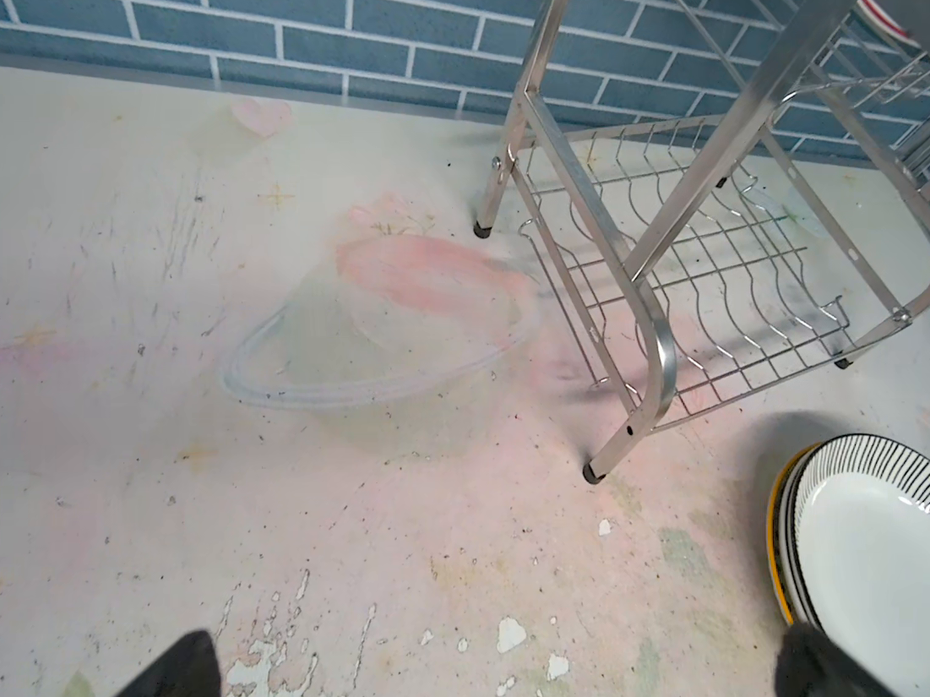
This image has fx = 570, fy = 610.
1. How far ahead, along the approach direction, is the yellow-edged plate near column 774, row 543 from the gripper fingers (millimetres)?
about 231 mm
2. What lateral correction lines the TCP up with the yellow-edged plate near column 774, row 543 (millimetres)?
198 mm to the right
